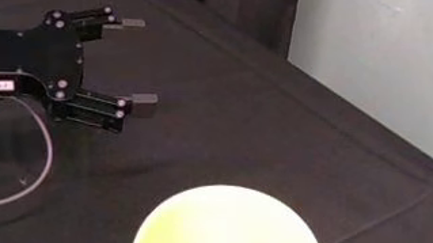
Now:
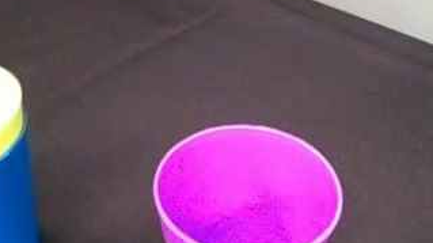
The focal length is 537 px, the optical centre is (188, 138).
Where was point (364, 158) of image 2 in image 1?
out of view
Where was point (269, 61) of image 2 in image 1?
out of view
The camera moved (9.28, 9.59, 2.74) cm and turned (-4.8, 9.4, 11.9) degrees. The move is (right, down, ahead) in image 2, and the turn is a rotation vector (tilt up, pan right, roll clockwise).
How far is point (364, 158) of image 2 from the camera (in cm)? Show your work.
In image 1: out of view, so can't triangulate
Estimated depth: about 31.8 cm
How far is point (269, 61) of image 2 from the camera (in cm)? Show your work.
In image 1: out of view, so can't triangulate
Estimated depth: about 40.0 cm
